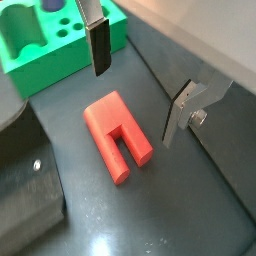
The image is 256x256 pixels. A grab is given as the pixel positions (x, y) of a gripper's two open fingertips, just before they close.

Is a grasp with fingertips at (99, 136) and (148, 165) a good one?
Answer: No

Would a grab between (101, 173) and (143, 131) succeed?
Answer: Yes

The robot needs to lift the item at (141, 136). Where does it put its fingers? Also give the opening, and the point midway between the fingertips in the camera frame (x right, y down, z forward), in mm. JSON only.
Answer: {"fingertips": [[91, 155], [138, 121]], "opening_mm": 85, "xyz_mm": [-14, 11, 244]}

